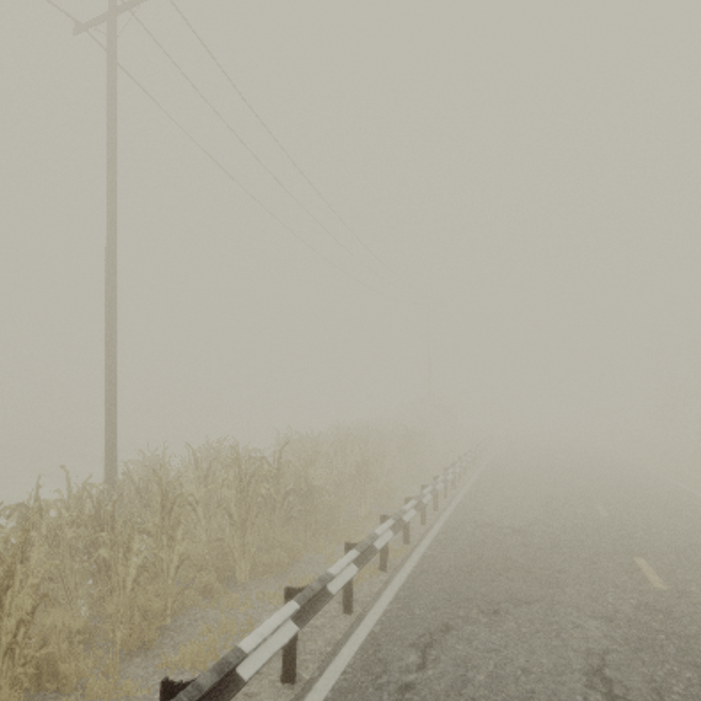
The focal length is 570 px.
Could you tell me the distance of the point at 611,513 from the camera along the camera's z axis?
1416 cm

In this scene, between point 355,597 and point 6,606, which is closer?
point 6,606

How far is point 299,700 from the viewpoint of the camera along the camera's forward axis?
4.95 m

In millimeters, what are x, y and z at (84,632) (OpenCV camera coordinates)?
(-2968, 3167, 6051)

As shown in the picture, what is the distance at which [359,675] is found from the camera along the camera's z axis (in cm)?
537

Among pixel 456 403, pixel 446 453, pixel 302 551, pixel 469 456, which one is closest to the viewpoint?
pixel 302 551

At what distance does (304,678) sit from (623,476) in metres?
20.8

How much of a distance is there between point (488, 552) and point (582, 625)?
3390 millimetres

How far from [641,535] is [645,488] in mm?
8556

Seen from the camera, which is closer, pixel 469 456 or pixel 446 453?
pixel 469 456

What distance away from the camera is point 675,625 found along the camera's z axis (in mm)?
6810

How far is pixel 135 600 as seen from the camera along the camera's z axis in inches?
238

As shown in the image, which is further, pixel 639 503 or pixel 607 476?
pixel 607 476

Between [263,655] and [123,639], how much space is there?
2.53 meters

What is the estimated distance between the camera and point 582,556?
9.91 m

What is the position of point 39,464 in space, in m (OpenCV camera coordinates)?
(-14.19, 5.31, 24.97)

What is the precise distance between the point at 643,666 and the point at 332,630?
3.30m

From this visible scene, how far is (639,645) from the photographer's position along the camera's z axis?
6.19 metres

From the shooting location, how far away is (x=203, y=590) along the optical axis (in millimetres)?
7717

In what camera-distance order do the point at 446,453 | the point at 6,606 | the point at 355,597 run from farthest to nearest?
1. the point at 446,453
2. the point at 355,597
3. the point at 6,606

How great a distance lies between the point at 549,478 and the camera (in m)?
21.1

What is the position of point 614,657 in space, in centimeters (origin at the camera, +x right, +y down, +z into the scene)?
(269, 318, 585)

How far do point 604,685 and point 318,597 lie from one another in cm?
274
